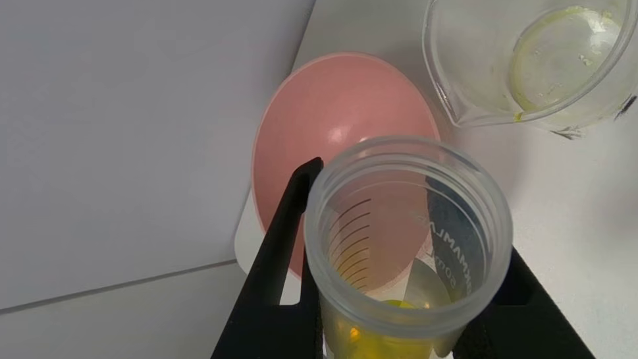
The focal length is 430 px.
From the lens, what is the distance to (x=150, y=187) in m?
0.344

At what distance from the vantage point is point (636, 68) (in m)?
0.222

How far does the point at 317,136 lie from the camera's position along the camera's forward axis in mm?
328

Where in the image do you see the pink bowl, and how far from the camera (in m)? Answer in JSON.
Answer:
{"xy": [344, 114], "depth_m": 0.322}

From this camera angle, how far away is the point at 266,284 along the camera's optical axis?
8.5 cm

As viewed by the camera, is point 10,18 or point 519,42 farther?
point 519,42

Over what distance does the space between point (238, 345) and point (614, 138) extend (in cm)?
24.8

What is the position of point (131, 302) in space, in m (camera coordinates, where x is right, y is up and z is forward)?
(-0.168, -0.110, 0.386)

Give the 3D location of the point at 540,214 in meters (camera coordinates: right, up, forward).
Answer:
(0.139, -0.022, 0.259)

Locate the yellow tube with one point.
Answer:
[406,240]

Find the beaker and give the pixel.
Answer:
(535, 41)

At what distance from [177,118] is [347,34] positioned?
150mm

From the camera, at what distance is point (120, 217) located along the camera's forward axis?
338mm

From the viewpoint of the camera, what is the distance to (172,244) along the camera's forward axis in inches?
15.38

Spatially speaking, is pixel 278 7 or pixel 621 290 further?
pixel 278 7

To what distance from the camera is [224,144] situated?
0.376 metres

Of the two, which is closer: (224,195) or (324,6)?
(324,6)

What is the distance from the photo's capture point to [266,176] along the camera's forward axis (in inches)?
12.44

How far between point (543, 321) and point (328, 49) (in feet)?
1.048

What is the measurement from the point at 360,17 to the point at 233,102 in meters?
0.124
